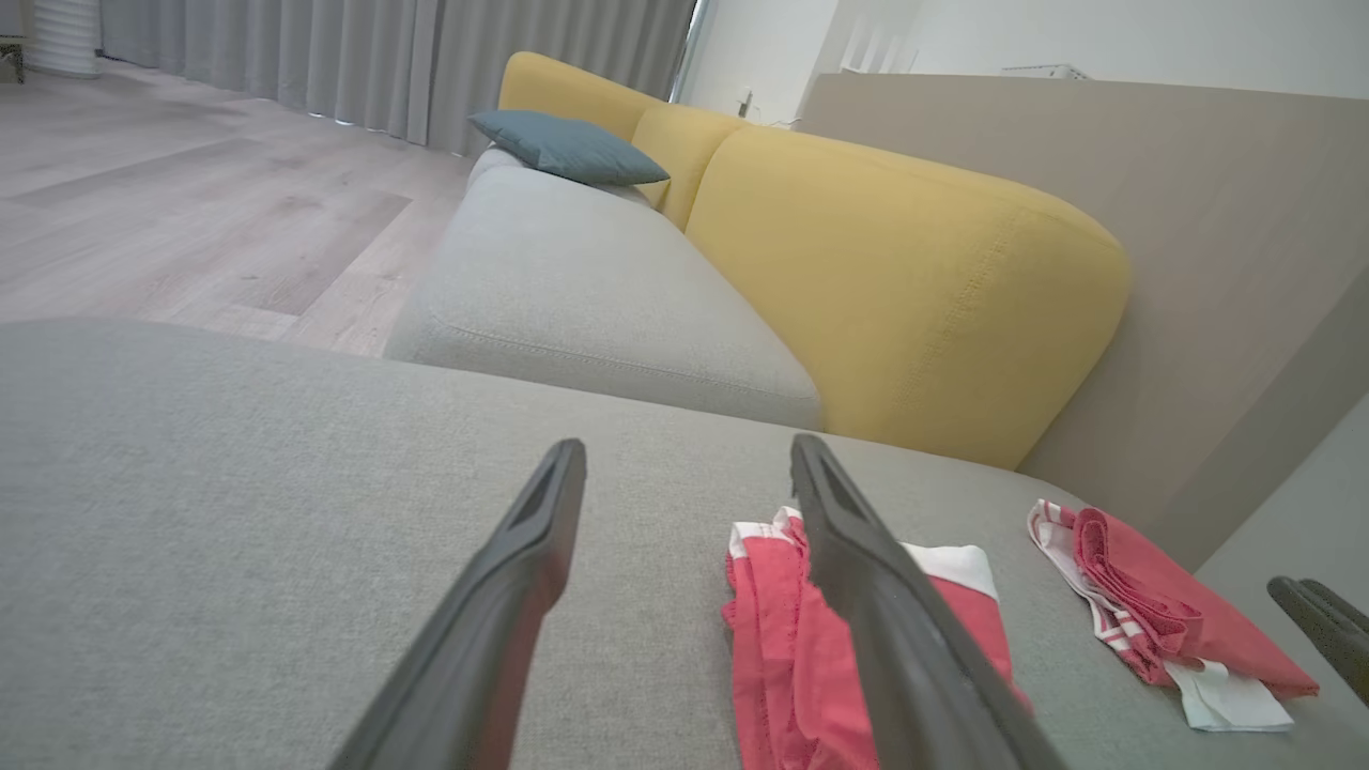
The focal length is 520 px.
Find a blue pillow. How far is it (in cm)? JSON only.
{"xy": [568, 147], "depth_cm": 153.3}
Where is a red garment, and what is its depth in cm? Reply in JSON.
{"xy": [1155, 610], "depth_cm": 35.4}
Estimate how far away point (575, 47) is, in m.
3.123
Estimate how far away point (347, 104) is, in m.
2.952
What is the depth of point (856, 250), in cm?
81.2
